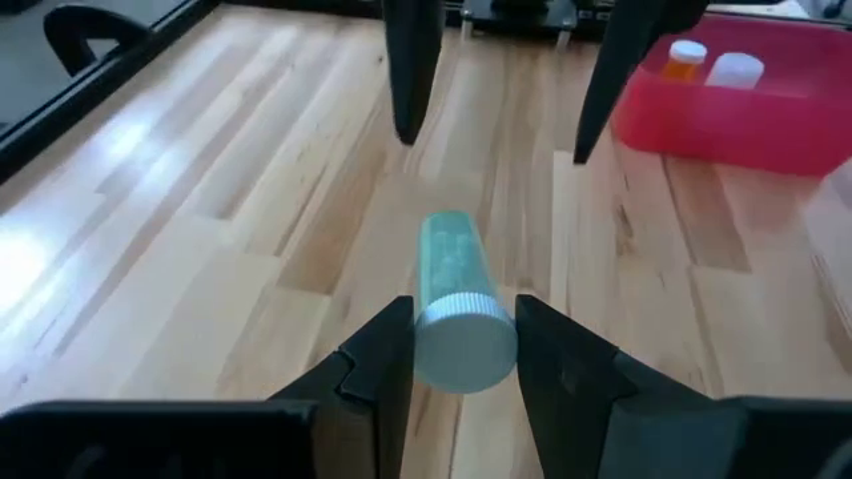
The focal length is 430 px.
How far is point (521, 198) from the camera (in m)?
0.33
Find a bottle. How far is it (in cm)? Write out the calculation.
Location: (687, 52)
Endpoints: (669, 55), (699, 66)
Span in pixels = √((699 − 669)² + (66 − 55)²) = 32 px
Real span ≈ 2.5 cm
Depth = focal length × real span / span in pixels = 430 × 2.5 / 32 = 33.6 cm
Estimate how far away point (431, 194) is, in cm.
32.9
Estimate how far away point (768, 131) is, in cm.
32.6
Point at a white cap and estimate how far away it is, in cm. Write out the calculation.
Location: (466, 350)
Endpoints: (466, 293), (466, 393)
Span in pixels = 393 − 293 = 100 px
Real span ≈ 2.5 cm
Depth = focal length × real span / span in pixels = 430 × 2.5 / 100 = 10.8 cm
